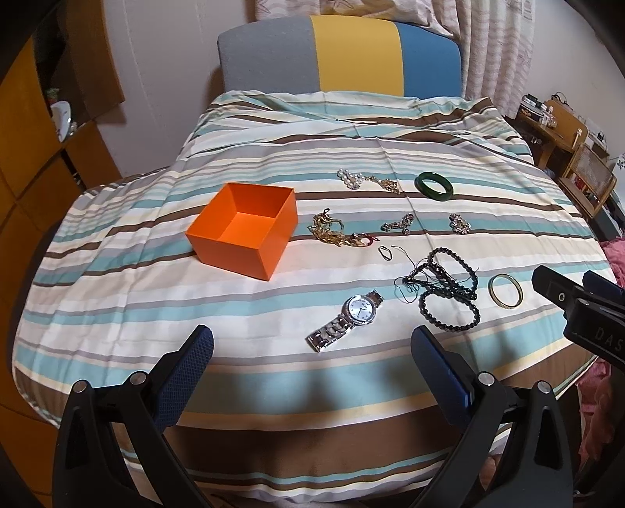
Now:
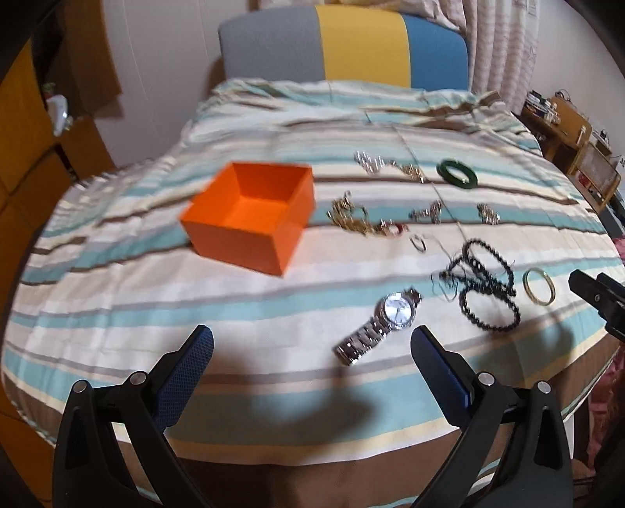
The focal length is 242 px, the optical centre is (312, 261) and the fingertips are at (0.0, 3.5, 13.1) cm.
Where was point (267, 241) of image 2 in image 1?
[255, 254]
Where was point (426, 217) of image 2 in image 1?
[397, 229]
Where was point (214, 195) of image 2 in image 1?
[213, 212]
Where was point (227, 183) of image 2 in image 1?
[224, 201]
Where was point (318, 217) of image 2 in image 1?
[301, 230]
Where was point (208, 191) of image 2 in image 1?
[207, 208]
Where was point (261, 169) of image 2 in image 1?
[253, 189]
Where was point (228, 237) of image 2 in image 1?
[224, 249]
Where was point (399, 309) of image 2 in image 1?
[362, 308]
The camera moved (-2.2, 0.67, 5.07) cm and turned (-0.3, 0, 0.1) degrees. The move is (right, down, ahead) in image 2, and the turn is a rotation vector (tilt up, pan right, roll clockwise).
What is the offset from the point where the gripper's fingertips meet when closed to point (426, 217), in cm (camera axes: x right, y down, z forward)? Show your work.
In image 1: (397, 229)
Lens distortion: too large to triangulate
Estimated depth ≈ 27.0 cm
Right of the camera ≈ 14.0 cm
Down from the camera ≈ -5.4 cm
From the fingertips = (right, down, depth) − fingertips = (14.0, -5.4, 27.0) − (0.0, 3.5, 13.1) = (14.0, -8.9, 13.9) cm
If I closed now, would that point be between the fingertips? no
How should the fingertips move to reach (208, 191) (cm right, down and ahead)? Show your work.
In image 1: (207, 208)
Lens distortion: too large to triangulate
Estimated depth ≈ 23.3 cm
Right of the camera ≈ -11.2 cm
Down from the camera ≈ -7.5 cm
From the fingertips = (right, down, depth) − fingertips = (-11.2, -7.5, 23.3) − (0.0, 3.5, 13.1) = (-11.2, -11.0, 10.2) cm
If I closed now, would that point be between the fingertips? no
